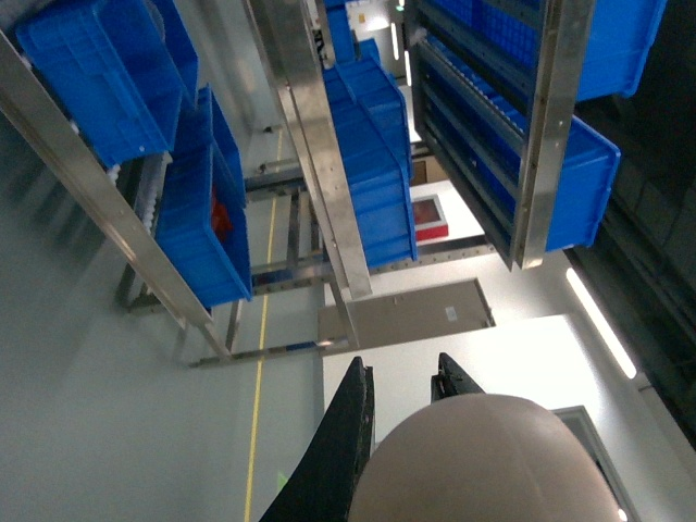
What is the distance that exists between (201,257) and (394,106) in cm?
79.9

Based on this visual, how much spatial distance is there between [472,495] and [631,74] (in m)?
1.185

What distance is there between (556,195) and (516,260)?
234 mm

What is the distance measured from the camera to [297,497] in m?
0.065

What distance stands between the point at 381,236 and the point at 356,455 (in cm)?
118.3

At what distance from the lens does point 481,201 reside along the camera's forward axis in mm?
1528

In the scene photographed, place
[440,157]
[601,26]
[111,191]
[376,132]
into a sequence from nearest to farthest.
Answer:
[601,26] → [111,191] → [376,132] → [440,157]

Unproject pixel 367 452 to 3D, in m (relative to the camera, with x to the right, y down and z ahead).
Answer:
(0.001, 0.032, 0.079)

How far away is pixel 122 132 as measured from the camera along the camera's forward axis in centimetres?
100.2

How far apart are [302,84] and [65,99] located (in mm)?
522

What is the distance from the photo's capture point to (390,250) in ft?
4.232

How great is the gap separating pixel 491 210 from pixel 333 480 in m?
1.490

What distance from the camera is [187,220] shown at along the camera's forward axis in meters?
1.192

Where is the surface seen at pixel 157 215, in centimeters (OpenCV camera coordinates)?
(-59.0, -16.9, 127.3)

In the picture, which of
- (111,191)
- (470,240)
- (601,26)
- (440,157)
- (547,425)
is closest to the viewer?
(547,425)

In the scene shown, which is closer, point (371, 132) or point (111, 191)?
point (111, 191)

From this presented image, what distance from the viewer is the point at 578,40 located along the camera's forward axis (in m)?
0.853

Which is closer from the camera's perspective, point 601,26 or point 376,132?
point 601,26

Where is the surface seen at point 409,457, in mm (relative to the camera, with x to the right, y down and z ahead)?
(8, 30, 71)

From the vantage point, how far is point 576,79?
0.917 metres

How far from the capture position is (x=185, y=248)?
124.5 cm

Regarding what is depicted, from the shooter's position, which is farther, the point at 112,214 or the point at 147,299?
the point at 147,299

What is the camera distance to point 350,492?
6.8cm
